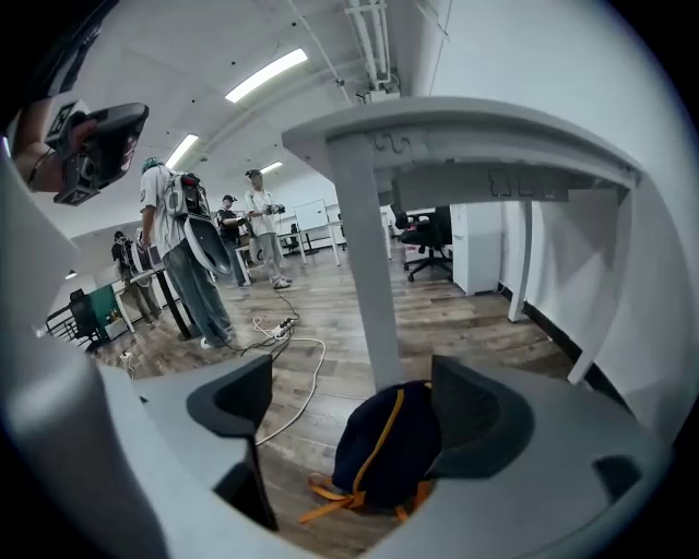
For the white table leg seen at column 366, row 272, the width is 5.0 centimeters.
